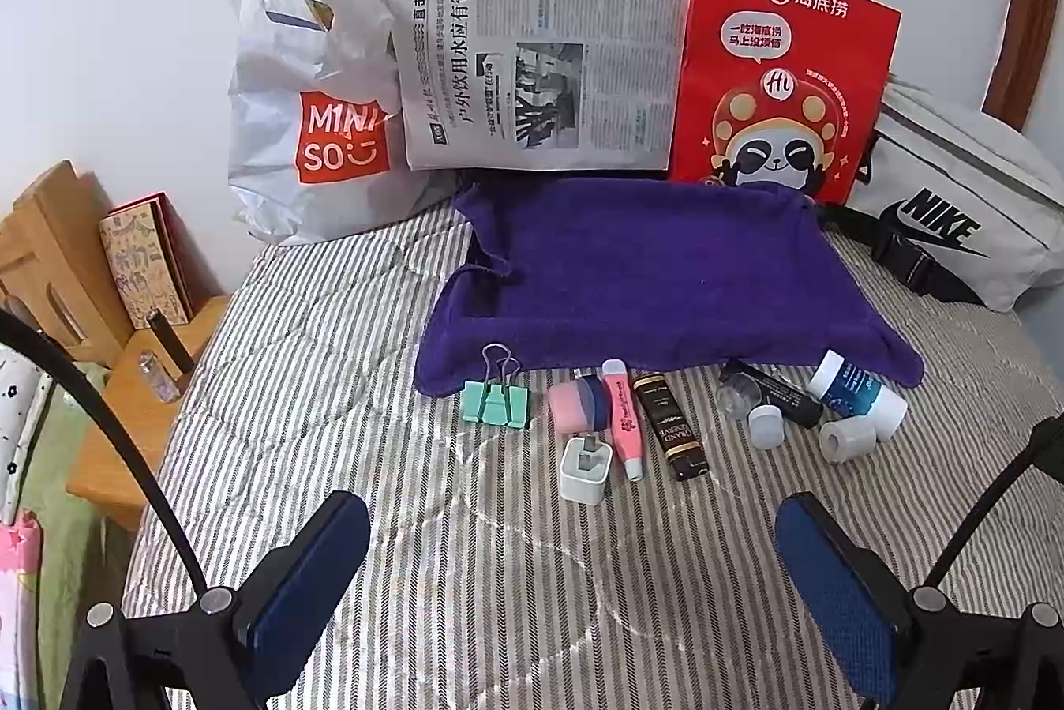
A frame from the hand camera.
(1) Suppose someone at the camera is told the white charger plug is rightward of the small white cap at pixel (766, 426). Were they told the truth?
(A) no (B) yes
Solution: A
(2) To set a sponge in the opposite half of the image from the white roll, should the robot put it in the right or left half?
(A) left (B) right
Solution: A
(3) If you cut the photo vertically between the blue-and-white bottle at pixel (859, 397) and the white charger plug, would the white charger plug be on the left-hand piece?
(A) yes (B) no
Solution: A
